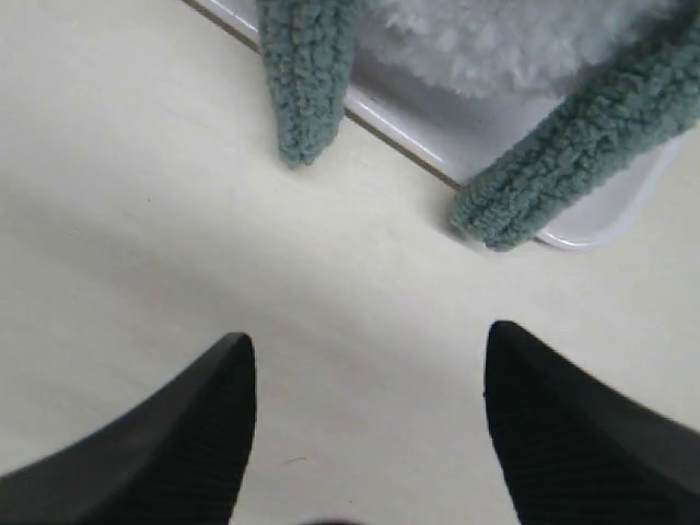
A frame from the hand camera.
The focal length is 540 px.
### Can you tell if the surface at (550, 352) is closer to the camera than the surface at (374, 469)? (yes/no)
yes

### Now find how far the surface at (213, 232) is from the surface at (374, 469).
Straight line: 125 mm.

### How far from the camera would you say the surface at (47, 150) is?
Looks like 204 mm.

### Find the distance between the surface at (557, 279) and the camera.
It's roughly 247 mm from the lens.

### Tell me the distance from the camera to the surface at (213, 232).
Approximately 218 mm.

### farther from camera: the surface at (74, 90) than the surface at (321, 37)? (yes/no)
yes

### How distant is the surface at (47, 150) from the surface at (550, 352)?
It comes to 191 mm.

